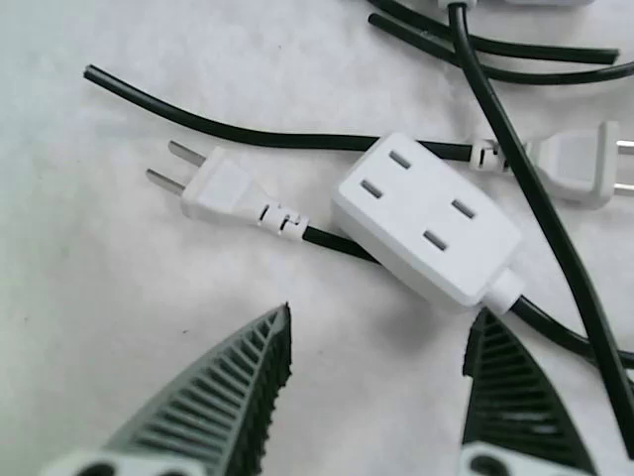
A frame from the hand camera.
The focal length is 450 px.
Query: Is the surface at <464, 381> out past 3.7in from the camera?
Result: Yes
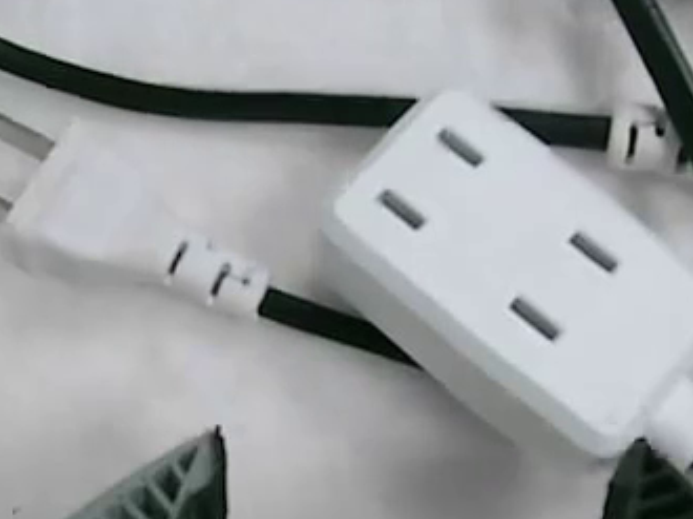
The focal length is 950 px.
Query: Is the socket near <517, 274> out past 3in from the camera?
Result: Yes
